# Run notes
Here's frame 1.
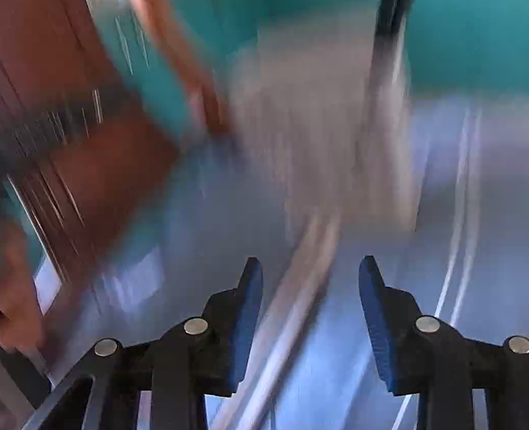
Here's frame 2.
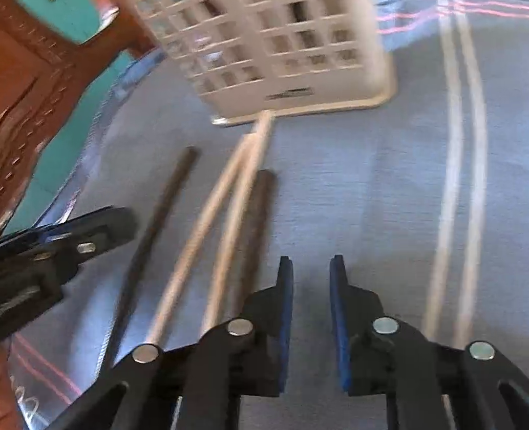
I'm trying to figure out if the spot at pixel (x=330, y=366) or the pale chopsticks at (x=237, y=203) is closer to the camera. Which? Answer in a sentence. Measured from the camera, the closer of the spot at pixel (x=330, y=366) and the pale chopsticks at (x=237, y=203) is the spot at pixel (x=330, y=366).
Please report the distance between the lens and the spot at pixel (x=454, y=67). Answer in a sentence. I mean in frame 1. Looking through the camera, the spot at pixel (x=454, y=67) is about 989 mm away.
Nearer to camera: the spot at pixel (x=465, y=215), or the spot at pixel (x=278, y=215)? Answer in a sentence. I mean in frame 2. In the depth comparison of the spot at pixel (x=465, y=215) and the spot at pixel (x=278, y=215), the closer one is the spot at pixel (x=465, y=215).
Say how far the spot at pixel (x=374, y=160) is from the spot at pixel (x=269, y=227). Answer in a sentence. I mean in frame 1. Measured point to point, the spot at pixel (x=374, y=160) and the spot at pixel (x=269, y=227) are 150 mm apart.
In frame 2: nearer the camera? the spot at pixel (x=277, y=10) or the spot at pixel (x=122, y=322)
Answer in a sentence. Of the spot at pixel (x=277, y=10) and the spot at pixel (x=122, y=322), the shallower in depth is the spot at pixel (x=277, y=10).
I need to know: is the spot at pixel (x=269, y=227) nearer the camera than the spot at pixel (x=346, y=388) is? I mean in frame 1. no
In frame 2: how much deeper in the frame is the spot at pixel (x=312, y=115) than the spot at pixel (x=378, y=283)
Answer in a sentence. The spot at pixel (x=312, y=115) is more remote from the camera than the spot at pixel (x=378, y=283) by 68 mm.
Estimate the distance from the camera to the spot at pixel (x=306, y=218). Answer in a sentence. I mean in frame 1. The camera sees the spot at pixel (x=306, y=218) at a depth of 311 mm.
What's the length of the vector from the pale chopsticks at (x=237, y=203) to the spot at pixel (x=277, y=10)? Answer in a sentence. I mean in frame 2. The Euclidean distance from the pale chopsticks at (x=237, y=203) to the spot at pixel (x=277, y=10) measures 108 mm.
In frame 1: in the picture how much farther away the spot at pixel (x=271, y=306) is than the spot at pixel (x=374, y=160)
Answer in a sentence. Seen from the camera, the spot at pixel (x=271, y=306) lies further off than the spot at pixel (x=374, y=160) by about 40 mm.
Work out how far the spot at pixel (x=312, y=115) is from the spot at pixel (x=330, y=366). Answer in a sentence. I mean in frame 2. From the spot at pixel (x=312, y=115) to the spot at pixel (x=330, y=366) it is 149 mm.
